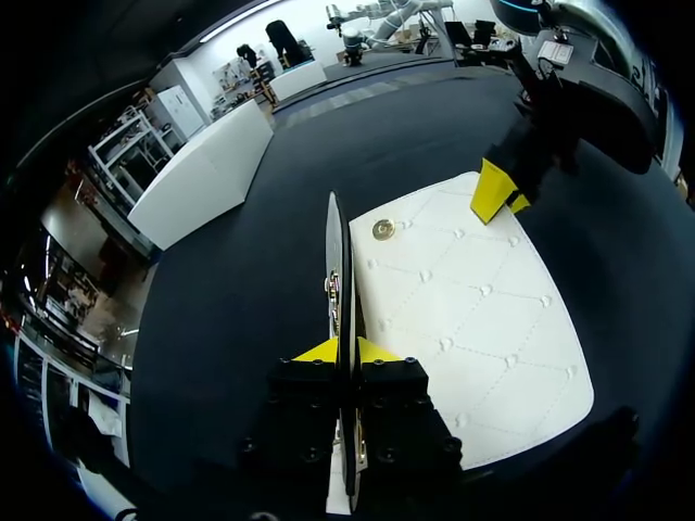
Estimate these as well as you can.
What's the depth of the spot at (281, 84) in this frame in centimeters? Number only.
110.1
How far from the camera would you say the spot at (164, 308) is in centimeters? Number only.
32.4
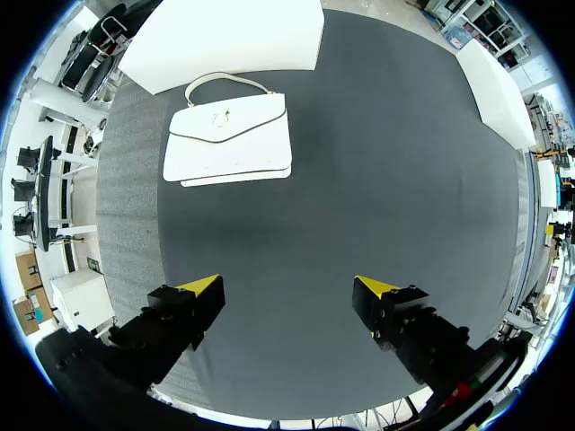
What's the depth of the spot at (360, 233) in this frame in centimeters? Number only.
31.6
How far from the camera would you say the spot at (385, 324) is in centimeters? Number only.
6.8
